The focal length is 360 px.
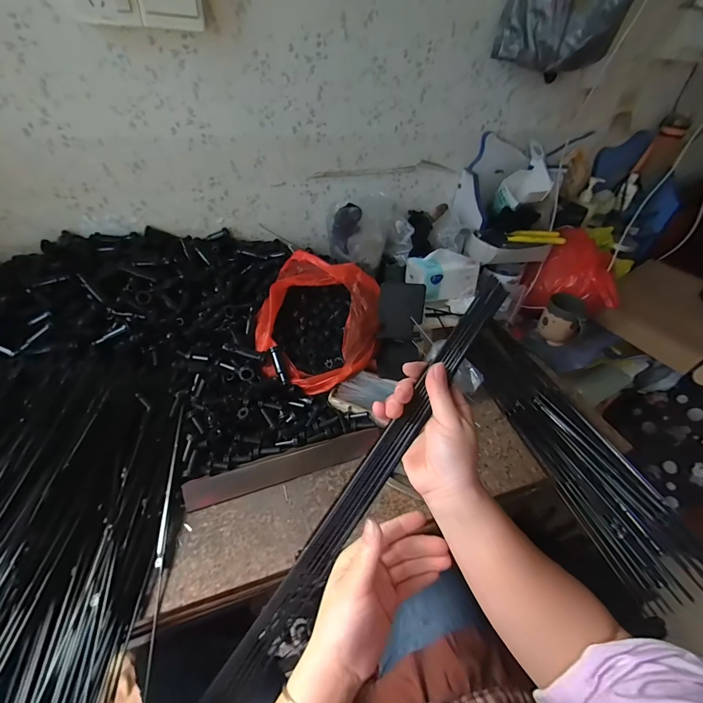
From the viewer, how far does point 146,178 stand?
2.252 feet

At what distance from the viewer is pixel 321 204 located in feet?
2.73

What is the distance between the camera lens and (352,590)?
0.28 meters

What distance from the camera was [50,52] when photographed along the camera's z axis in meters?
0.54

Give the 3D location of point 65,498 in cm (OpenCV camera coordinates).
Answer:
(-32.7, 16.9, 41.0)

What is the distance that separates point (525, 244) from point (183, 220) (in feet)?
2.55

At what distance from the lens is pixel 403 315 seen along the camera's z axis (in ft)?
2.06

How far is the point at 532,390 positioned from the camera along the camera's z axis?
0.65 m

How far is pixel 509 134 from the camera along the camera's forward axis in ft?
2.95

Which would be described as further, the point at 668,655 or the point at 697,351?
the point at 697,351

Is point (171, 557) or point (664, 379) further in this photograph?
point (664, 379)

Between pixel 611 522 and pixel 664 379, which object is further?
pixel 664 379

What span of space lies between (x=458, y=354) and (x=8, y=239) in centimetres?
85.5

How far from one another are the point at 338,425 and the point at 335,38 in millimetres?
682

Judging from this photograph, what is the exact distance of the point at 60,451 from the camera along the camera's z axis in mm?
432

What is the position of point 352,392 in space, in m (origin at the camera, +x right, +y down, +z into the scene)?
(0.001, 0.072, 0.619)

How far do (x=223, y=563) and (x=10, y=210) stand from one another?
72.7 centimetres

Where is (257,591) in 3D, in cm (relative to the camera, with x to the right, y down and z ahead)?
(-11.2, 28.7, 42.8)

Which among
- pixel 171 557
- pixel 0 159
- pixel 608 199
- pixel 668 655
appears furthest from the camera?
pixel 608 199

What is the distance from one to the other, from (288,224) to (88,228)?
39.9 centimetres

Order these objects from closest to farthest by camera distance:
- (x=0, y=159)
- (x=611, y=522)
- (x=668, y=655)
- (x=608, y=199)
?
(x=668, y=655) < (x=611, y=522) < (x=0, y=159) < (x=608, y=199)

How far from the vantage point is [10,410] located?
44.7cm

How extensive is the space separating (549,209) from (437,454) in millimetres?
838
